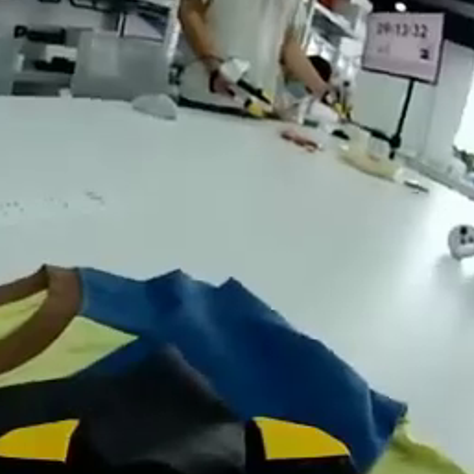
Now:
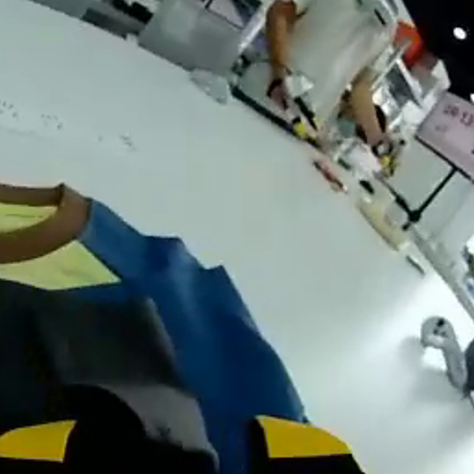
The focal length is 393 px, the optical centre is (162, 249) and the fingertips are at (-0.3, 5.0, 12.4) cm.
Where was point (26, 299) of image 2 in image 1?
[48, 395]
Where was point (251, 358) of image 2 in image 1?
[294, 356]
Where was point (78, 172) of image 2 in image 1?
[55, 247]
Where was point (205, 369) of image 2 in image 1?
[247, 386]
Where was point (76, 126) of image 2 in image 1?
[36, 202]
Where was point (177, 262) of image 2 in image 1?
[187, 294]
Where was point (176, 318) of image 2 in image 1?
[202, 350]
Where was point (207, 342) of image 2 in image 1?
[241, 358]
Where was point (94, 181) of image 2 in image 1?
[75, 249]
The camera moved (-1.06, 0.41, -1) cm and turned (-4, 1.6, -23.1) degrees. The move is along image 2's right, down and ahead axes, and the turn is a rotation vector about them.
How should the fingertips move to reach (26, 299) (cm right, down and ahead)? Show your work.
In image 1: (48, 395)
Lens distortion: too large to triangulate
Estimated depth ≈ 16.2 cm
Right of the camera ≈ -5.9 cm
Down from the camera ≈ 2.2 cm
Offset = (right, down, depth) - fingertips = (-5.9, 2.2, 16.2) - (-0.3, 5.0, 12.4) = (-5.6, -2.8, 3.8) cm
Is that point where the fingertips would close? no
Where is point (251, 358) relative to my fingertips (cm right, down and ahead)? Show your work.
In image 1: (294, 356)
Lens distortion: large, but it has little effect on this depth
Corrected for the turn = (294, 356) rotated by (4, -1.6, 23.1) degrees = (234, 367)
Parallax in x = 234 - 251 = -17 px
Pixels from centre = 234 - 162 = 72 px
Depth = (focal length · move right - pixels from centre · move ahead) / parallax = (393 · (-1.06) - 72 · (-1)) / (-17) = (-416.58 - (-72)) / (-17) = -344.58 / (-17) = 20.3 cm
Right of the camera ≈ 4.8 cm
Down from the camera ≈ 5.9 cm
Offset = (right, down, depth) - fingertips = (4.8, 5.9, 20.3) - (-0.3, 5.0, 12.4) = (5.1, 0.9, 7.9) cm
Is that point where the fingertips would close? no
